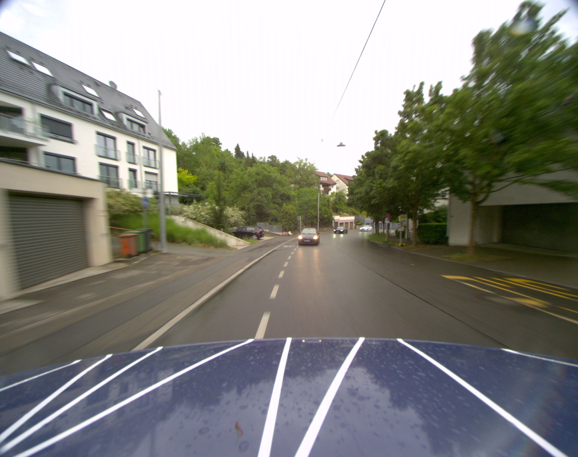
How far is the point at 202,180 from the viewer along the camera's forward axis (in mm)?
54617

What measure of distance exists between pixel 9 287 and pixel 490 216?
70.6ft

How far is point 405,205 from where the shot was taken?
1890 cm

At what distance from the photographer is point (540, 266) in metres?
8.73

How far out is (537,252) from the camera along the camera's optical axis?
37.7ft

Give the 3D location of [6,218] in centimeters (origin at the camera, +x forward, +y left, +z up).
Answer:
(476, 624, 23)

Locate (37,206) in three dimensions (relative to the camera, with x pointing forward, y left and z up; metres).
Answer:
(5.47, 6.39, 0.57)

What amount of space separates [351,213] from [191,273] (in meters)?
67.9

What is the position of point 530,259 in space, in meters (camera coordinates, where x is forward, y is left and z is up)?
(10.00, -11.25, -1.46)

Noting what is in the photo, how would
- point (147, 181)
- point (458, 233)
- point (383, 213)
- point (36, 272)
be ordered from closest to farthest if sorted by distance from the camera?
point (36, 272), point (458, 233), point (383, 213), point (147, 181)

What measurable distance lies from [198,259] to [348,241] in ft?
59.7

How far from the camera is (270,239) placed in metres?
24.7

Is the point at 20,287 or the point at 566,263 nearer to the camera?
the point at 20,287

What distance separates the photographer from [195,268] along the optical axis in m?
8.75

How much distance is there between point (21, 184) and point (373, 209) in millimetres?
27513

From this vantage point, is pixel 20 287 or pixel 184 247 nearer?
pixel 20 287

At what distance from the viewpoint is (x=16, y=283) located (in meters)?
4.90

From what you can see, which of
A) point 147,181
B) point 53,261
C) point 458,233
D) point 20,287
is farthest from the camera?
point 147,181

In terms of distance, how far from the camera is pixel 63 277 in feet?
20.3

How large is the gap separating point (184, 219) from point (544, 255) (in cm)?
2349

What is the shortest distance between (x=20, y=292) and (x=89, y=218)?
9.23 ft

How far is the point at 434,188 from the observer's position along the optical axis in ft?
45.6

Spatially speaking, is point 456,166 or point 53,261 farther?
point 456,166
